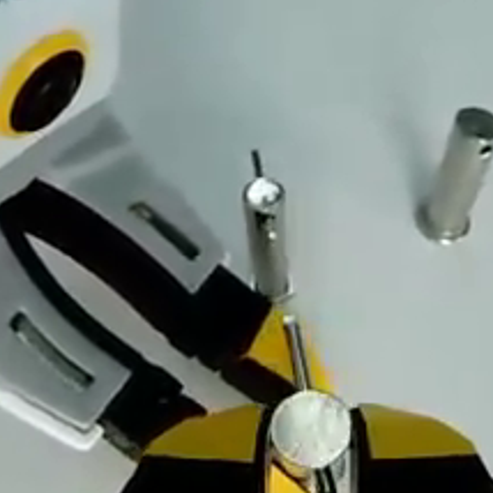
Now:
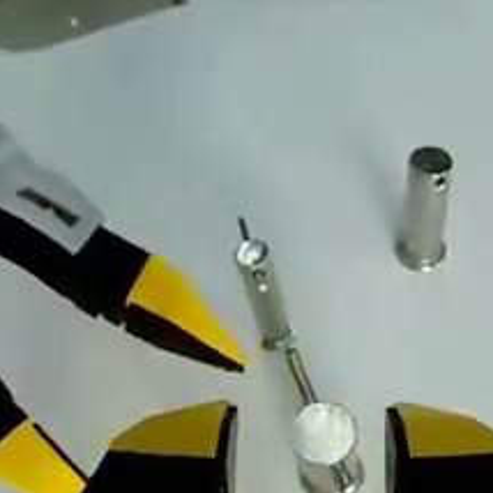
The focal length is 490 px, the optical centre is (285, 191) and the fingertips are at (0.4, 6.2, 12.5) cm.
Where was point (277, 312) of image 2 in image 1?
[279, 264]
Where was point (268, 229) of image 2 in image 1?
[285, 171]
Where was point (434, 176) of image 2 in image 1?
[481, 142]
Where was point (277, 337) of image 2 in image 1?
[275, 292]
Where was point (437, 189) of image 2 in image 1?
[481, 157]
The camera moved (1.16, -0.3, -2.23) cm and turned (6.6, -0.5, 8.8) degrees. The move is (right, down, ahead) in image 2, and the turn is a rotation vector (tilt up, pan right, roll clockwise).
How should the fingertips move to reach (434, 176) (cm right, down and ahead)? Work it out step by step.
In image 1: (481, 142)
Lens distortion: too large to triangulate
Depth ≈ 19.9 cm
Right of the camera ≈ 6.2 cm
Down from the camera ≈ -0.7 cm
From the fingertips = (right, down, depth) − fingertips = (6.2, -0.7, 19.9) − (0.4, 6.2, 12.5) = (5.8, -6.9, 7.4) cm
Between the fingers? no
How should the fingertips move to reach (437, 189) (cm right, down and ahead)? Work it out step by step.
In image 1: (481, 157)
Lens distortion: too large to triangulate
Depth ≈ 20.3 cm
Right of the camera ≈ 6.5 cm
Down from the camera ≈ -0.1 cm
From the fingertips = (right, down, depth) − fingertips = (6.5, -0.1, 20.3) − (0.4, 6.2, 12.5) = (6.1, -6.3, 7.8) cm
Between the fingers? no
